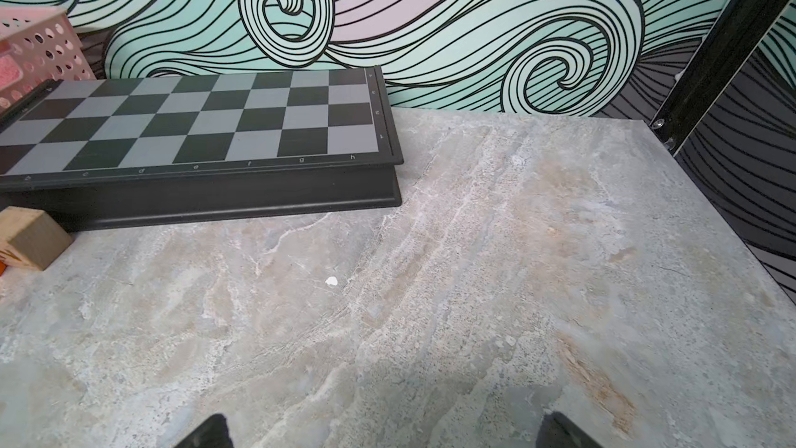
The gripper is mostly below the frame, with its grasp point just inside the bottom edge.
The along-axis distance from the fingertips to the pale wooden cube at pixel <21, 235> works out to 13.0 cm.
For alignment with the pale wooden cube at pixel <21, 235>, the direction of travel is left.
